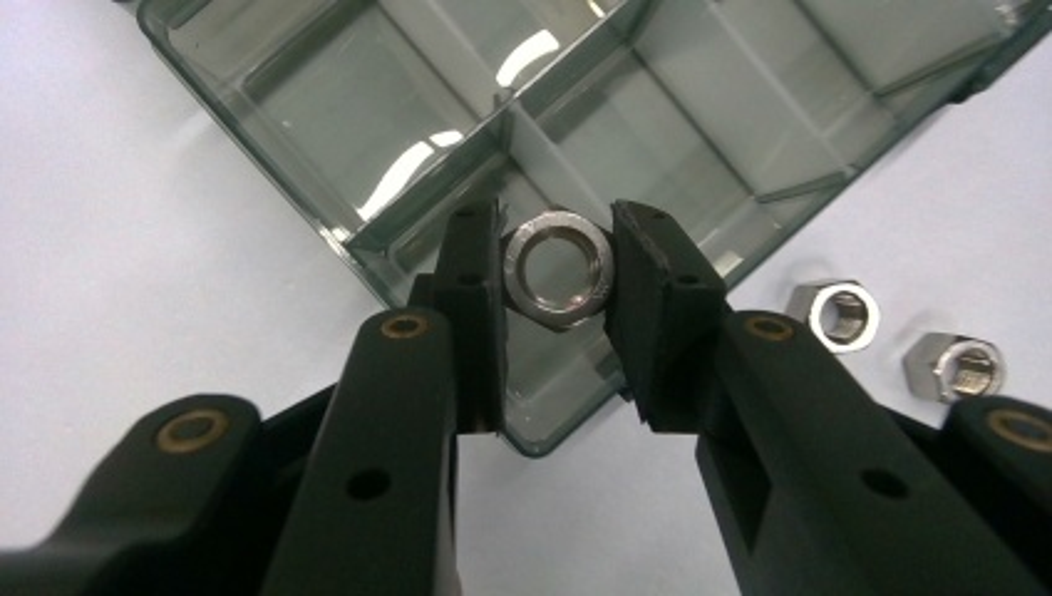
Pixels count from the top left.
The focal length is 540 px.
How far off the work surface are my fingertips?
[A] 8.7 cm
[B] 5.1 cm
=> B
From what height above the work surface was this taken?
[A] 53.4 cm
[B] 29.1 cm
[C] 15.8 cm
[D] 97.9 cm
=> C
